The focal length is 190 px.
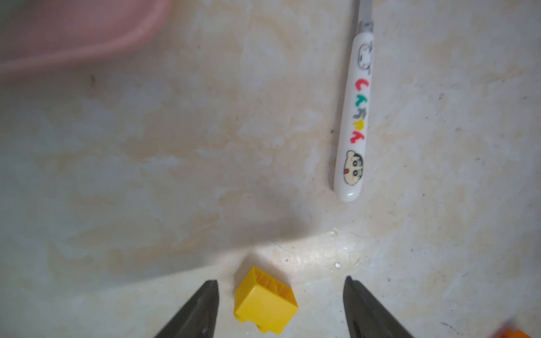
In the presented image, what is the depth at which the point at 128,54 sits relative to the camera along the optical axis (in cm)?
8.2

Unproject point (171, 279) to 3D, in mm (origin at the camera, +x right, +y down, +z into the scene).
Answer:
(-58, 51, 104)

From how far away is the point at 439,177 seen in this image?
0.129 m

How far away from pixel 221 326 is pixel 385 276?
115 mm

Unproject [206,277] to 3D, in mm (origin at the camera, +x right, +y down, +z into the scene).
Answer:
(-40, 52, 108)

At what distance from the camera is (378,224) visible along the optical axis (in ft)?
0.411

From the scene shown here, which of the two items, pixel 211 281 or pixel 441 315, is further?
pixel 441 315

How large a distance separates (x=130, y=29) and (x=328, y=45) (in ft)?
0.291

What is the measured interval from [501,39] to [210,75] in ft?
0.582

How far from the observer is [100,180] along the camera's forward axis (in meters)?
0.088

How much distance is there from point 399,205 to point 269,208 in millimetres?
87

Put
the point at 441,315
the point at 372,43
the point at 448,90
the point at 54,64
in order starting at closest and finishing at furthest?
the point at 54,64
the point at 372,43
the point at 448,90
the point at 441,315

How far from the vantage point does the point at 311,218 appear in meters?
0.114

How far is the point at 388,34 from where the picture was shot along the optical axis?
0.338ft

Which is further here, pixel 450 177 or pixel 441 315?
pixel 441 315

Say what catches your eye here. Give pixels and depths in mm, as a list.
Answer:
- yellow lego brick [265,304]: 103 mm

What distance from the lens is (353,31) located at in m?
0.099

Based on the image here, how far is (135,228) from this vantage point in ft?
0.312
